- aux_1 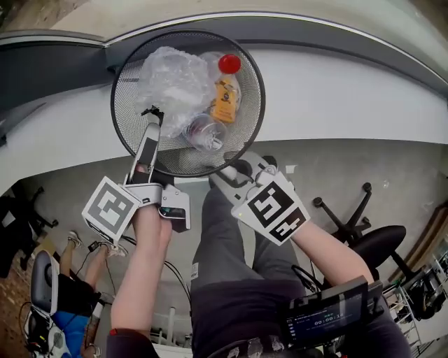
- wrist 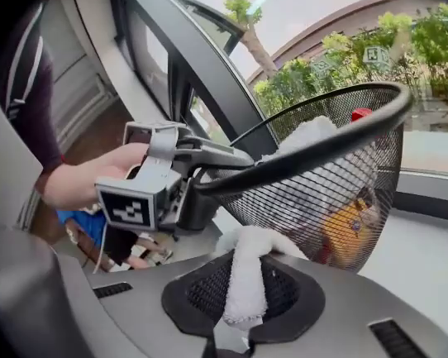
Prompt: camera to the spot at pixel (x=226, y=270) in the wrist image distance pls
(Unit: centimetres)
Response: 6cm

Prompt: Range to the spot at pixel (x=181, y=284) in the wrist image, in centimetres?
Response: 4cm

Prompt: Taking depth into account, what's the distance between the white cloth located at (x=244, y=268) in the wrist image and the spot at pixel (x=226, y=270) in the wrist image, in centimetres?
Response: 1cm

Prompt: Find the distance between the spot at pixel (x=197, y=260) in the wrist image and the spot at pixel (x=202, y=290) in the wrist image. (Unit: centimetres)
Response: 2cm

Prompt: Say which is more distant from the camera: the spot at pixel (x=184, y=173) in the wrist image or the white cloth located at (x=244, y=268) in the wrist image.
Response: The spot at pixel (x=184, y=173) in the wrist image

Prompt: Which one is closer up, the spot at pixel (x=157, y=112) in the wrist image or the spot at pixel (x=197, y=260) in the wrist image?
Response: The spot at pixel (x=197, y=260) in the wrist image

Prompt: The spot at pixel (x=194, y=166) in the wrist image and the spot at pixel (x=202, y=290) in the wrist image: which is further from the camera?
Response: The spot at pixel (x=194, y=166) in the wrist image

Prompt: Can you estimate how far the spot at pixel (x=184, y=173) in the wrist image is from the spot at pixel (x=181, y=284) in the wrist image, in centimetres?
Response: 13cm

